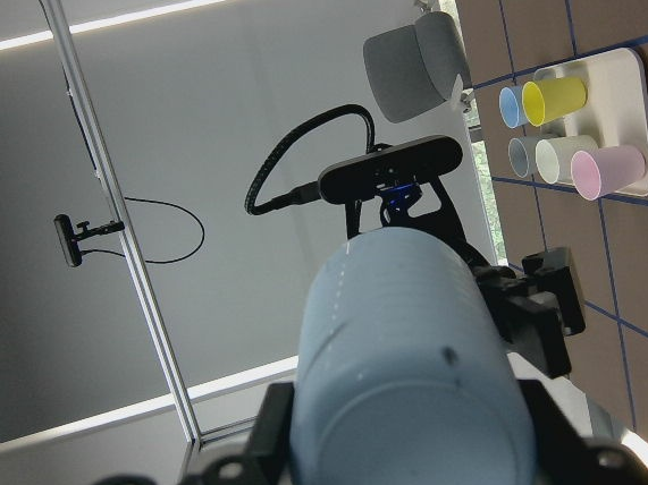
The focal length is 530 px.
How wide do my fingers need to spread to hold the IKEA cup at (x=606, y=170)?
It measures about 0.069 m.
